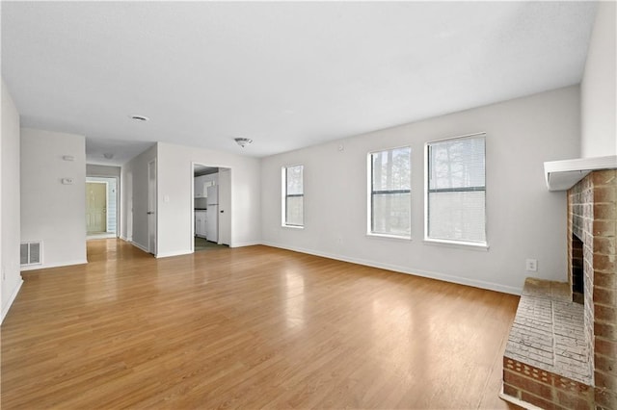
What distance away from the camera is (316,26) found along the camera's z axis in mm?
1897

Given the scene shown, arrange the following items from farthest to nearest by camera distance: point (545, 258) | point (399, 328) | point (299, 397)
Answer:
point (545, 258), point (399, 328), point (299, 397)

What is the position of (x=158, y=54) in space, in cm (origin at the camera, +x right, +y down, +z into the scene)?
(-130, -131, 225)

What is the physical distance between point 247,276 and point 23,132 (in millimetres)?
4583

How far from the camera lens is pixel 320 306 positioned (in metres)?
2.89

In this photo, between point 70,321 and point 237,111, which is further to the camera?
point 237,111

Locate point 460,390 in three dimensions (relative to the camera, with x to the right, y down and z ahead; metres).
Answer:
(0.93, 1.13, 1.58)

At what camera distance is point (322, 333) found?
2281 mm

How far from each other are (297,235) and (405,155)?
3136 mm

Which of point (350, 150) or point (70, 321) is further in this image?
point (350, 150)

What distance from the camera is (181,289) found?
11.4 ft

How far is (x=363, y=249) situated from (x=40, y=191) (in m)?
5.85

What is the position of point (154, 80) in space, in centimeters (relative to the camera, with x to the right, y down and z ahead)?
(-161, -131, 272)

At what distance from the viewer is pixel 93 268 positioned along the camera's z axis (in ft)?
15.2

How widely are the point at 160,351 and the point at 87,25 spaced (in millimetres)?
2471

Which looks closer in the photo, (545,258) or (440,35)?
(440,35)

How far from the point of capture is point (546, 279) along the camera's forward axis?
9.84 ft

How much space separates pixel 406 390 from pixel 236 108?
3.52 metres

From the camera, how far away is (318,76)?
265cm

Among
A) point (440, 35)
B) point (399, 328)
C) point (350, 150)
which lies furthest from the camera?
point (350, 150)

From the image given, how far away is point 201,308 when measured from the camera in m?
2.82

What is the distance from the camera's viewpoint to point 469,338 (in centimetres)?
220

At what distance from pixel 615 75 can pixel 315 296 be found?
3.04m
